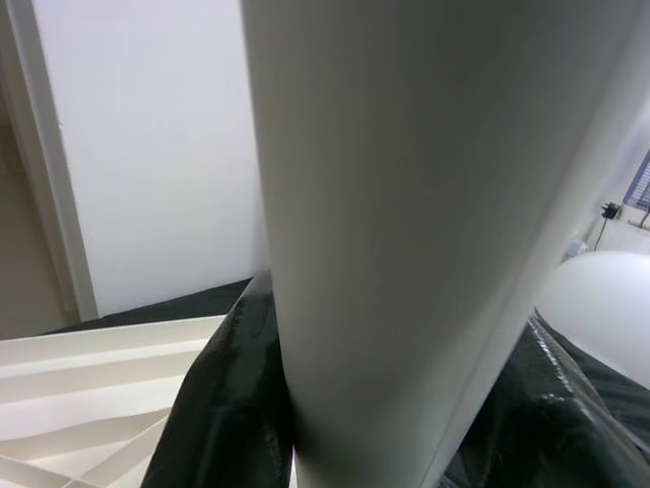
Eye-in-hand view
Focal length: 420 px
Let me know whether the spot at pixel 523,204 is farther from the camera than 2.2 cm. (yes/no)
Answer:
yes
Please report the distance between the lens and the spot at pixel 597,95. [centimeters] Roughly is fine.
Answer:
4 cm from the camera.
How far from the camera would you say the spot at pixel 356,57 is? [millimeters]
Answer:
42 mm.
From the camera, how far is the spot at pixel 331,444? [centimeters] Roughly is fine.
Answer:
6 cm.
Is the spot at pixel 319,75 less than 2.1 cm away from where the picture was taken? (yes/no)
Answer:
no
